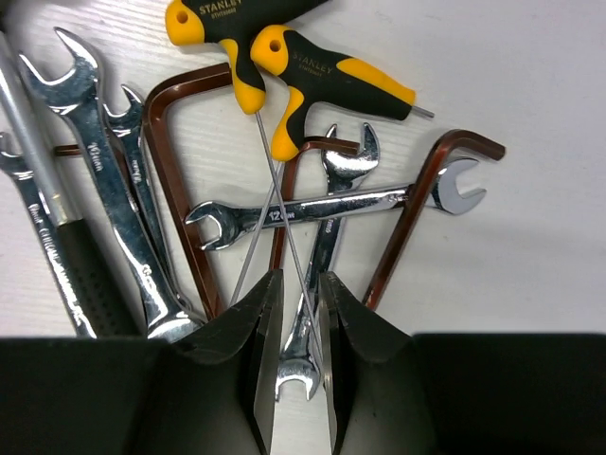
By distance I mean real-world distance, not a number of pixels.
Measured point to point, the point at <80, 153> and the point at <372, 268> are 6.2 inches apart.
Measured point to point, the point at <200, 320> and the point at <80, 261> are 2.5 inches apart.
Measured point to point, the point at <563, 105> and the point at <189, 410> are 8.6 inches apart.
The camera depth at the point at <80, 153> is 6.9 inches.
Between the point at <563, 105> and the point at <189, 410>, the object deeper in the scene is the point at <563, 105>.
By my estimate, the point at <434, 183> is 7.1 inches from the camera.
Relative to the camera, the point at <80, 261> sits at a depth of 7.0 inches.
